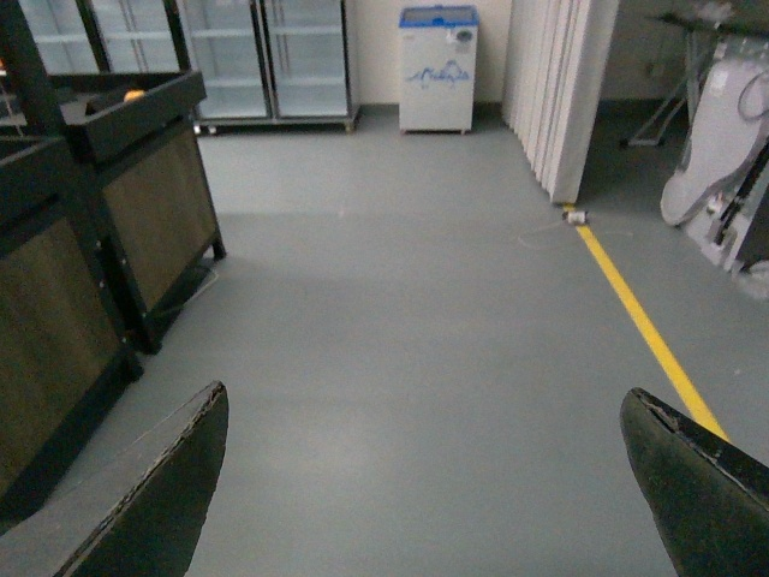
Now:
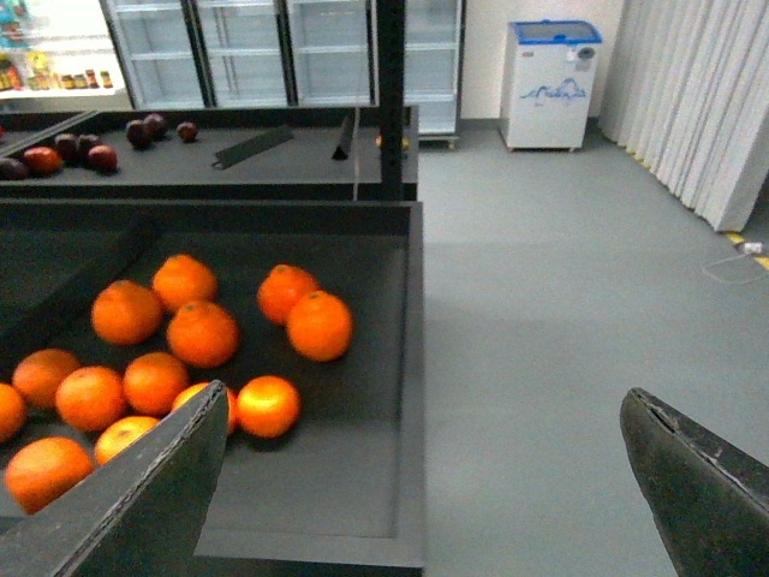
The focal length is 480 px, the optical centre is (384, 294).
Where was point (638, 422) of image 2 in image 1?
on the gripper
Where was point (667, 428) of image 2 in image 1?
on the gripper
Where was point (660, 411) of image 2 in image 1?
on the gripper
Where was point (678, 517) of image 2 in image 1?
on the gripper
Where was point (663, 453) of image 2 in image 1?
on the gripper
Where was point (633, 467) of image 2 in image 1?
on the gripper
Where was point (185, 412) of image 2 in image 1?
on the gripper
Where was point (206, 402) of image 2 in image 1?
on the gripper
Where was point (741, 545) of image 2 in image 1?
on the gripper
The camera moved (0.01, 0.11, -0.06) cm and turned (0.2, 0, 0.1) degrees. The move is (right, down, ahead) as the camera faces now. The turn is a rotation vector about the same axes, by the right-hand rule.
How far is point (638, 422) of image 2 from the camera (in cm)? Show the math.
Same point in image 1: it moves with the camera, so can't triangulate
Estimated depth ≈ 9.4 cm
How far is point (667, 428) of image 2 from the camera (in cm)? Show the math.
Same point in image 1: it moves with the camera, so can't triangulate
Estimated depth ≈ 8.5 cm
